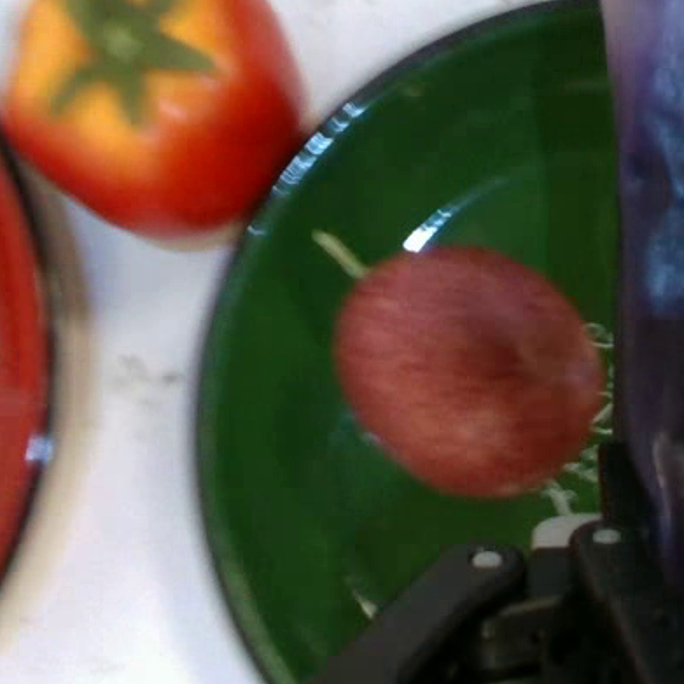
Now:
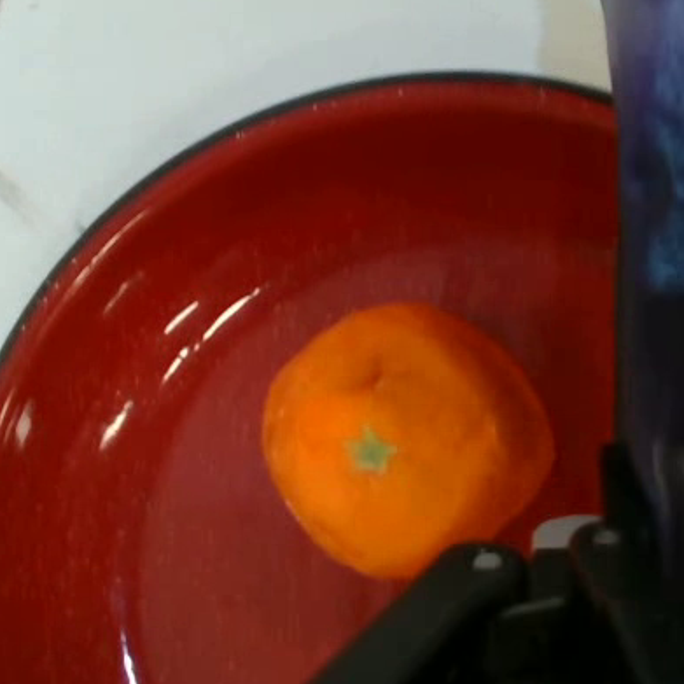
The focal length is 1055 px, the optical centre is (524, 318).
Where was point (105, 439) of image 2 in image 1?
out of view
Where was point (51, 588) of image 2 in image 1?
out of view
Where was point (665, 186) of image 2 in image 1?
moved
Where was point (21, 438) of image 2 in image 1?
out of view
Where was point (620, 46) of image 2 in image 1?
moved
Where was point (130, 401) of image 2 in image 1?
out of view
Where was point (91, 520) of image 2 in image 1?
out of view
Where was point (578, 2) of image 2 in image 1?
out of view
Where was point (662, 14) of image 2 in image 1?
moved
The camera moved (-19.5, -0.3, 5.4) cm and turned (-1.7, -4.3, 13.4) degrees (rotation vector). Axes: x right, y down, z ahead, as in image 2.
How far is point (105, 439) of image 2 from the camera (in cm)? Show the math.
Same point in image 1: out of view, so can't triangulate
Estimated depth ≈ 28.4 cm
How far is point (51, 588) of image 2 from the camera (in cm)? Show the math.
Same point in image 1: out of view, so can't triangulate
Estimated depth ≈ 27.6 cm
